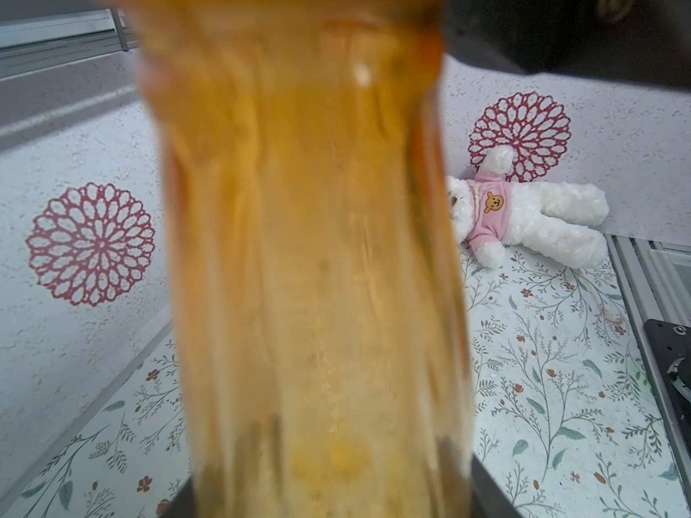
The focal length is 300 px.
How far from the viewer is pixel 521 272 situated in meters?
0.558

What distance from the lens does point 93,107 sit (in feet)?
1.237

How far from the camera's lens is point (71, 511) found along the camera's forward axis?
34.6 cm

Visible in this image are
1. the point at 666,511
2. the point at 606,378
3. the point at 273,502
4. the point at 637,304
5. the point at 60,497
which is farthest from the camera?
the point at 637,304

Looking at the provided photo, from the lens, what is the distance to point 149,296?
1.649 feet

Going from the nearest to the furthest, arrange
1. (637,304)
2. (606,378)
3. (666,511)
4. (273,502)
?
(273,502) < (666,511) < (606,378) < (637,304)

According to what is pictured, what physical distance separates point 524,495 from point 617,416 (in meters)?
0.165

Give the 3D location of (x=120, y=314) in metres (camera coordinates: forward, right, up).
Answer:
(0.464, -0.347, -0.079)

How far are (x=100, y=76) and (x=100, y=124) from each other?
0.178 ft

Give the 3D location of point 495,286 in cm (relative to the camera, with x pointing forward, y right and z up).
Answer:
(53.7, 26.4, -4.5)

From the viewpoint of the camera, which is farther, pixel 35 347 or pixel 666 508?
pixel 35 347

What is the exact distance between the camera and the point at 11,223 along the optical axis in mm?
332

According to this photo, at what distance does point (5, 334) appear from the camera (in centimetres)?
34.6

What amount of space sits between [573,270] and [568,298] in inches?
3.04

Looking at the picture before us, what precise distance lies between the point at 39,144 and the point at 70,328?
22.2 centimetres

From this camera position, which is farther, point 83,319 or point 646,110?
point 646,110

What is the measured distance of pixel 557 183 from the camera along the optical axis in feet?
1.950

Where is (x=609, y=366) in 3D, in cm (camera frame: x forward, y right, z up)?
(42.7, 36.9, -14.0)

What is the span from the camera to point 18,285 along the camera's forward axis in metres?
0.348

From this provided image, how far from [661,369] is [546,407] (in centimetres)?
17.9

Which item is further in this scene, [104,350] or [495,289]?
[495,289]

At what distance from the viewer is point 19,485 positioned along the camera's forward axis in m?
0.379

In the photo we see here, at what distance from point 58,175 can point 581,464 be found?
69.0 cm
